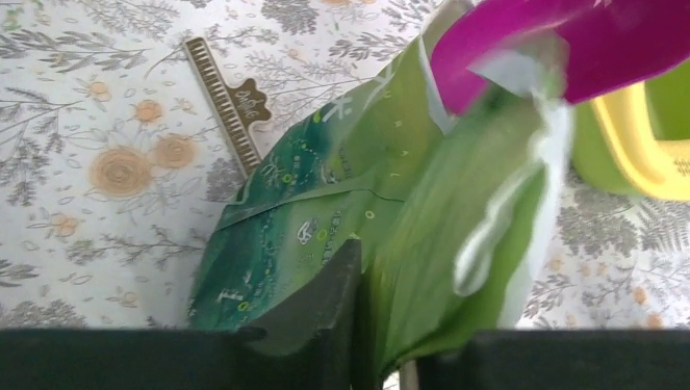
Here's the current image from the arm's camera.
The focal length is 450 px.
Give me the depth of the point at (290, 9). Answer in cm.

The z-distance from the camera to the point at (290, 9) is 45.4 cm.

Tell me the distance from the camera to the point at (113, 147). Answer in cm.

The picture puts the point at (113, 147) at a depth of 35.1 cm.

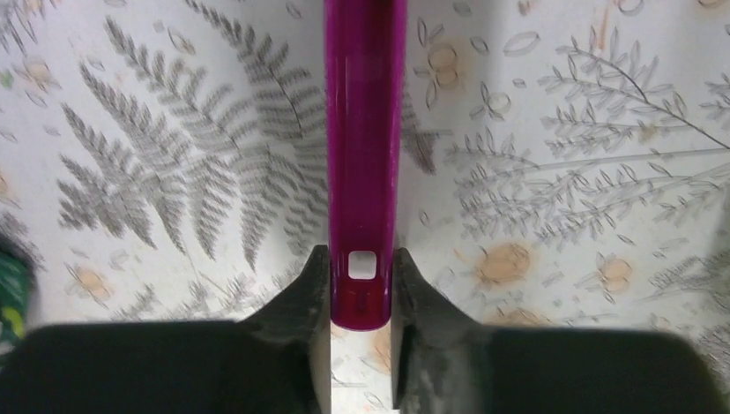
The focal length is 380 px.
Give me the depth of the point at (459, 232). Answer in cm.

The z-distance from the camera to the point at (459, 232) is 14.9 cm.

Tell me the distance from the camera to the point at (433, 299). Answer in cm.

The picture puts the point at (433, 299) at a depth of 9.2 cm.

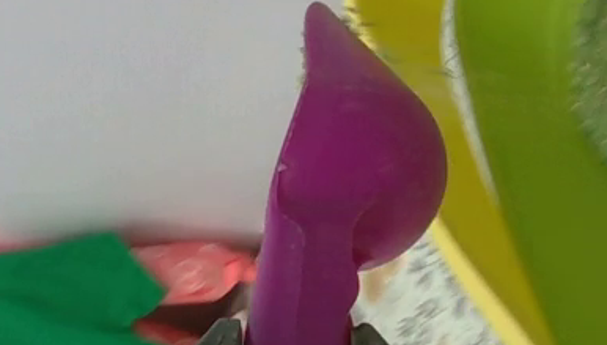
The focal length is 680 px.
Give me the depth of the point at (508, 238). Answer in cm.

The z-distance from the camera to the point at (508, 238) is 34.6 cm.

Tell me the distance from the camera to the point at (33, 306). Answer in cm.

The picture puts the point at (33, 306) at a depth of 78.3 cm.

